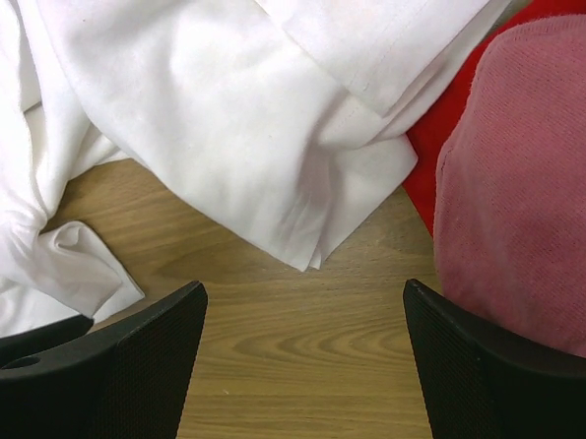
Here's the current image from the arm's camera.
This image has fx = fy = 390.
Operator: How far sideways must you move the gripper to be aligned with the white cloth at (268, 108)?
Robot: Just about 1.5 cm to the left.
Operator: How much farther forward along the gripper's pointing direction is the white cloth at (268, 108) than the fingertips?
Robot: I'd say 7.3 cm.
